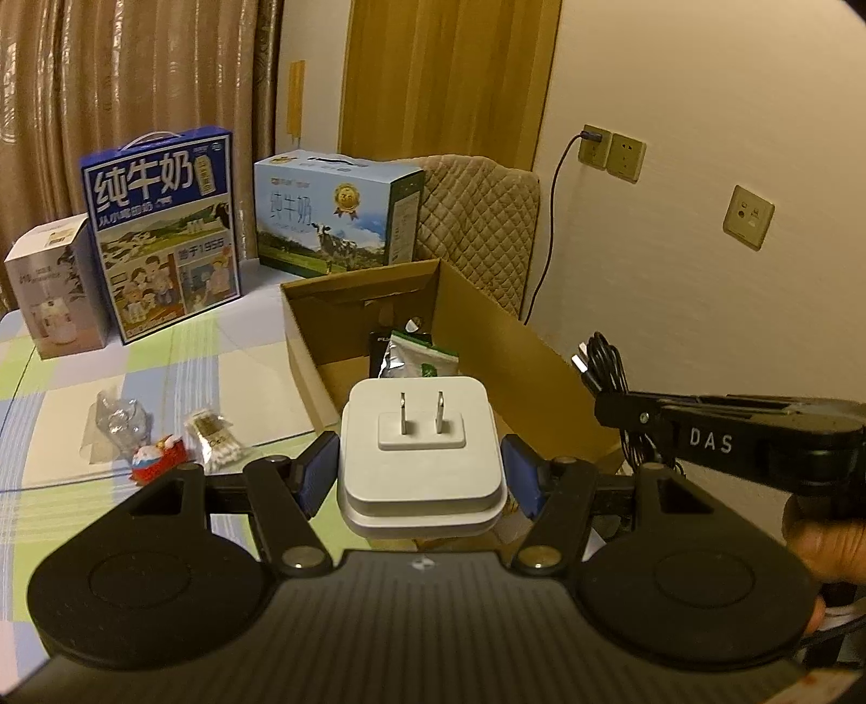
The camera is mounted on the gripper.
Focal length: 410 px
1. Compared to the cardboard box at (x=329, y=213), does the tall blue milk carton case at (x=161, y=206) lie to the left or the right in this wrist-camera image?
Left
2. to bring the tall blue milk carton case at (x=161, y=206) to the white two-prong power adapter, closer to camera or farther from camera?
Closer
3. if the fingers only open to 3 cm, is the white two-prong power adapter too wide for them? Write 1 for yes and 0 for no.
1
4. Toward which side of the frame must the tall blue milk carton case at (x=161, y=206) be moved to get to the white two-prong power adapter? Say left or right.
Right
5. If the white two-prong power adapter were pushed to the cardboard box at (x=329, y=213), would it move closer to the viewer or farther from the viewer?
Farther
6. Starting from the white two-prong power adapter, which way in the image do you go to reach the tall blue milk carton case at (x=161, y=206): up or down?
Up
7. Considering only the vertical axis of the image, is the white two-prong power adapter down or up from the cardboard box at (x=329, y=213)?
Down
